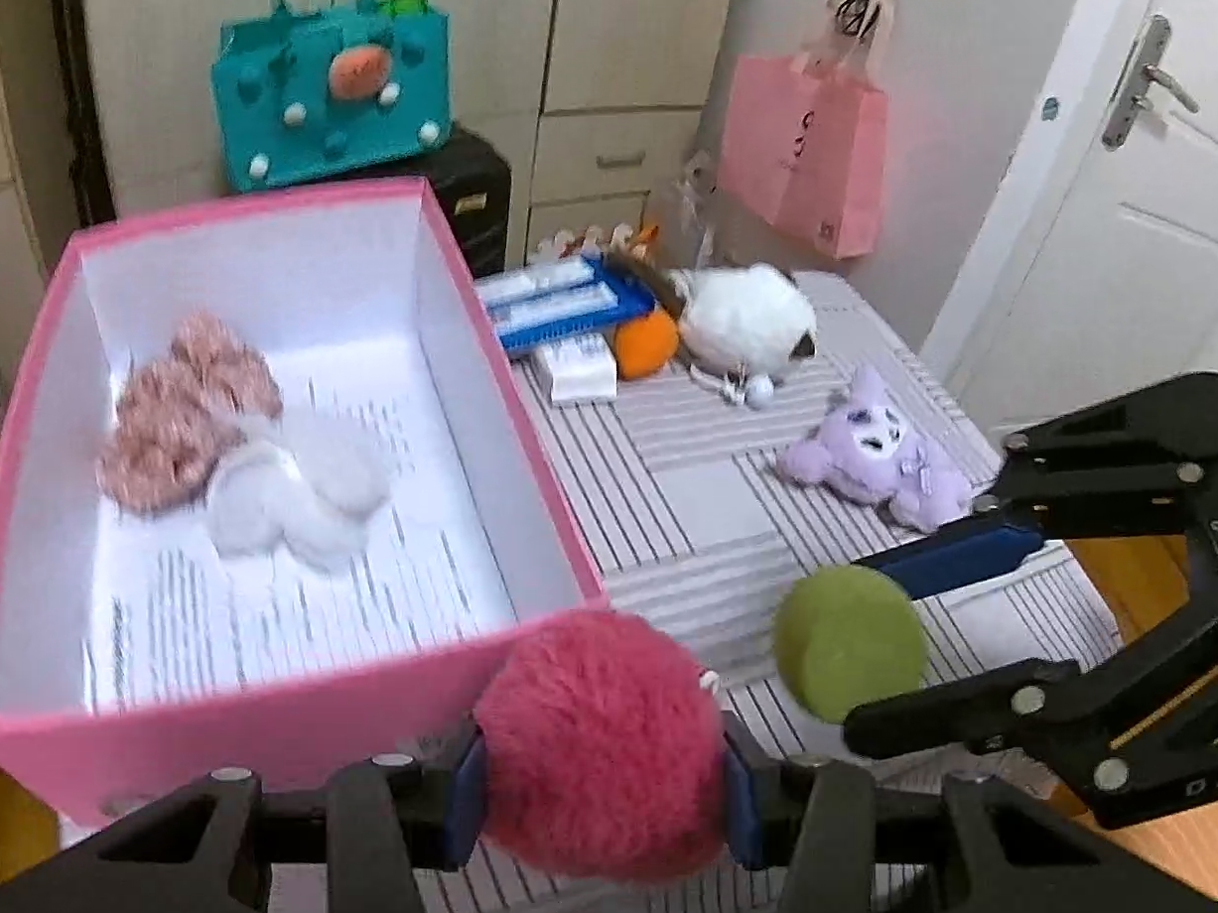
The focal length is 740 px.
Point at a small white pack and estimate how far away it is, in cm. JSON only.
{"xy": [582, 375], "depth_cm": 40.8}
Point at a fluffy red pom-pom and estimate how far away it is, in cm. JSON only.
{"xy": [602, 742], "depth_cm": 13.2}
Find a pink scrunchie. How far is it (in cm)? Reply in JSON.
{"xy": [185, 420], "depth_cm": 30.9}
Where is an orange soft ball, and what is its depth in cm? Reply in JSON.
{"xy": [646, 345], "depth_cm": 42.5}
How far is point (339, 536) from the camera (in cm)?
30.8
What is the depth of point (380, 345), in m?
0.418
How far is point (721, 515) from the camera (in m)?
0.384
